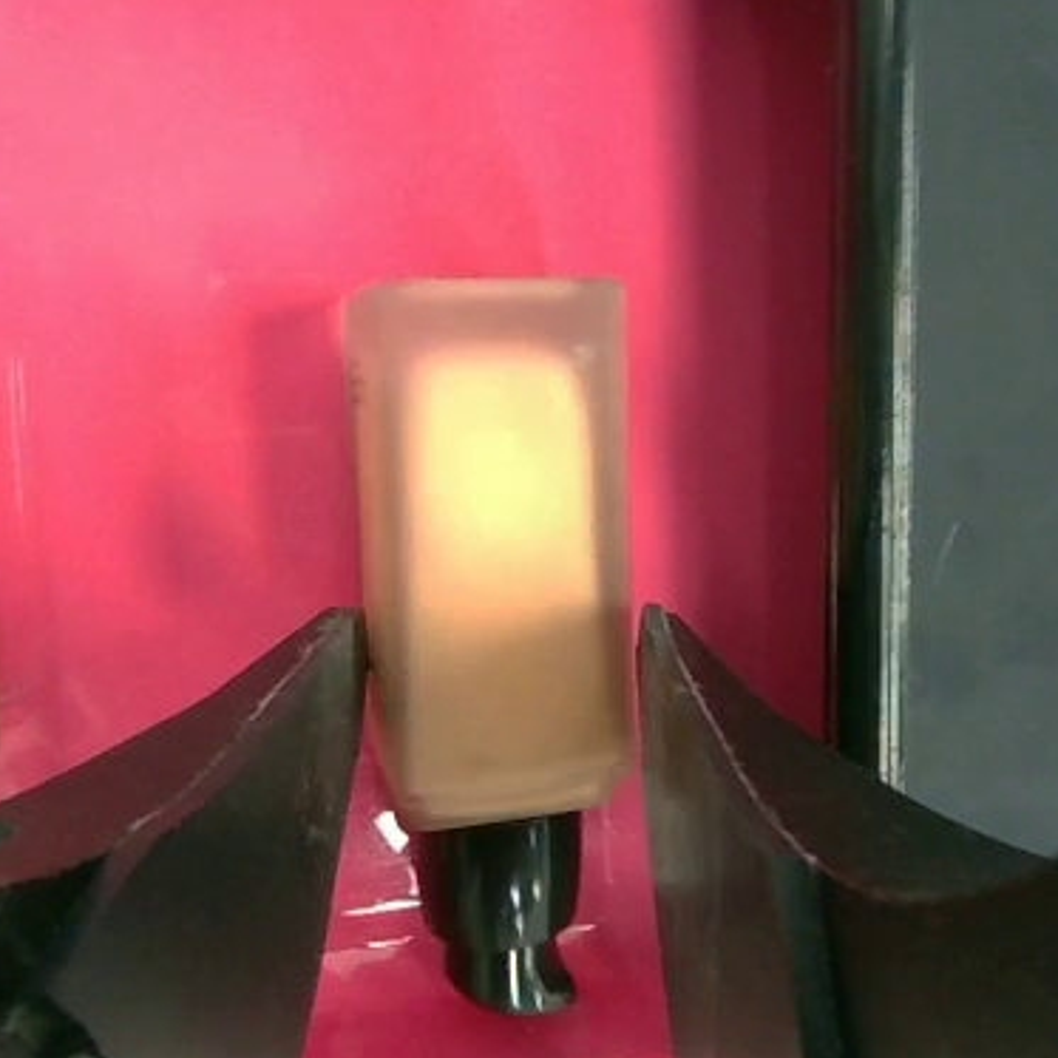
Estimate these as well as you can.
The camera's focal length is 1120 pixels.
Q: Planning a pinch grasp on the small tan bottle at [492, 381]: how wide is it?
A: 32 mm
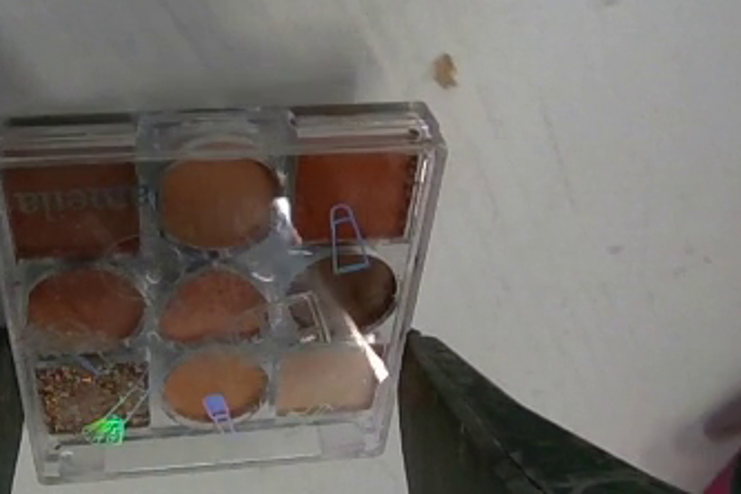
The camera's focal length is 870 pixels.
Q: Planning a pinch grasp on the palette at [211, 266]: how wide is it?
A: 64 mm
